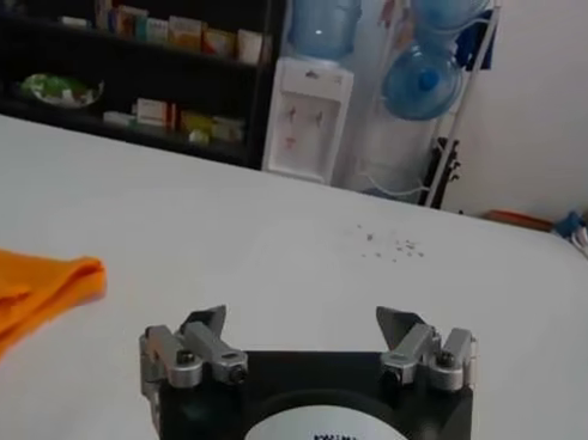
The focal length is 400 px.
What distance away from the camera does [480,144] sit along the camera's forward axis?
72.79 inches

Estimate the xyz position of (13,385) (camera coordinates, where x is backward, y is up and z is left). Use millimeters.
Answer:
(-268, -116, 196)

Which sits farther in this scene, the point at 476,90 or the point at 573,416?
the point at 476,90

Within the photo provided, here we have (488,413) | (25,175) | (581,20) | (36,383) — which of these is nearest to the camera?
(36,383)

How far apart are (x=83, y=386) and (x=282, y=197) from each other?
39.6cm

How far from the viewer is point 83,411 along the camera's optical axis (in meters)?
0.262

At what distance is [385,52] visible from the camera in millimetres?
1455

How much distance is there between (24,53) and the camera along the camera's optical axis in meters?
1.883

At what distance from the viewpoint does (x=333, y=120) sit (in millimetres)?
1549

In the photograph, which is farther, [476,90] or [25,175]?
[476,90]

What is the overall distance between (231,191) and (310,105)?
40.16 inches

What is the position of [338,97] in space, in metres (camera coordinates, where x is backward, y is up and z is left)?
(-1.492, 0.459, -0.164)

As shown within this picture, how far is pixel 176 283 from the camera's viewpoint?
1.298 ft

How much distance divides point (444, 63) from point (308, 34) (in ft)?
1.673

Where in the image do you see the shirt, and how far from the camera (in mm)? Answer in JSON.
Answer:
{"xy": [5, 299], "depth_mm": 327}

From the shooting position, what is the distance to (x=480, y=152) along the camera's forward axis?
1.866 m

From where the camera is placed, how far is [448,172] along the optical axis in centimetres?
179.4

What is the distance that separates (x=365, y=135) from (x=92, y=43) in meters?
1.353
